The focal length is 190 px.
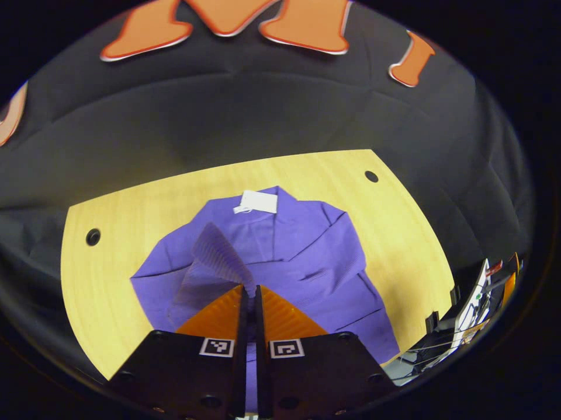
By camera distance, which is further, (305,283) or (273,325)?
(305,283)

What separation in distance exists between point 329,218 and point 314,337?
0.388m

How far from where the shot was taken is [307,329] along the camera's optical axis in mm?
83

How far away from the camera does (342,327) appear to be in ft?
0.953

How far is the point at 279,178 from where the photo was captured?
20.37 inches

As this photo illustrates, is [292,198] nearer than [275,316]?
No

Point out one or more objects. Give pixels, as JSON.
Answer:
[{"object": "ribbed purple sleeve", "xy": [214, 256]}]

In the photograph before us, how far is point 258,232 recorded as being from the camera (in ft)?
1.316

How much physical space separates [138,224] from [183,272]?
0.198 meters

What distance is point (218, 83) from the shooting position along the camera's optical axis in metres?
0.233

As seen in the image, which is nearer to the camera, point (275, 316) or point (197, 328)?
point (197, 328)

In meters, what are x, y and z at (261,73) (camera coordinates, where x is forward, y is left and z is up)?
(0.241, 0.020, 0.270)

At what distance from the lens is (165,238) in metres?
0.350

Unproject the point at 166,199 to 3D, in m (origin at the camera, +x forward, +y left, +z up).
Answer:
(0.419, 0.292, 0.032)

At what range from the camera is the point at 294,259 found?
0.369m

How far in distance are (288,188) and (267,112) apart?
0.233 m

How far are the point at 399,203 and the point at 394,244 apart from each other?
7.21 inches

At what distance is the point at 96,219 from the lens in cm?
33.4
